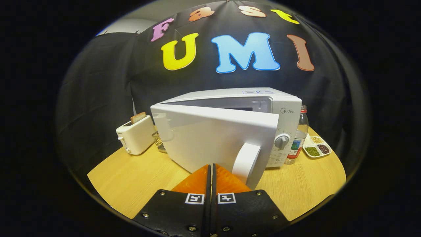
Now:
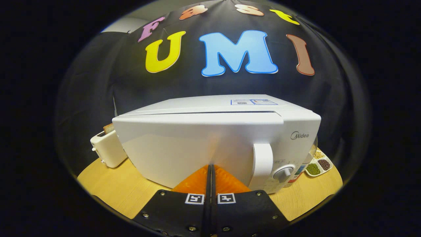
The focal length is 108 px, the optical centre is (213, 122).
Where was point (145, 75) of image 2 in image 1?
[162, 73]
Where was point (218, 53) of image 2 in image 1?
[229, 53]
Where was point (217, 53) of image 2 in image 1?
[228, 53]
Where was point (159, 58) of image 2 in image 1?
[176, 57]
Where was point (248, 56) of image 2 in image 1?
[255, 55]
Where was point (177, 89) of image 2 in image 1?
[195, 84]
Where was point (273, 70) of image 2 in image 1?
[276, 67]
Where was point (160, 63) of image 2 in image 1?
[177, 62]
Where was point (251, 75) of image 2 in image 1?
[258, 72]
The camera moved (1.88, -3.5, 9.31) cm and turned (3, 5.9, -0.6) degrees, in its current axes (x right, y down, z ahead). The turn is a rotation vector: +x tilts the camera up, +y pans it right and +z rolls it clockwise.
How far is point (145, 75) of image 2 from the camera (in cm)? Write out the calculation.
In image 1: (162, 73)
Lens distortion: too large to triangulate
Depth ≈ 51.6 cm
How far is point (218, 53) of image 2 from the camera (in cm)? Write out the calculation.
In image 1: (229, 53)
Lens distortion: too large to triangulate
Depth ≈ 39.0 cm
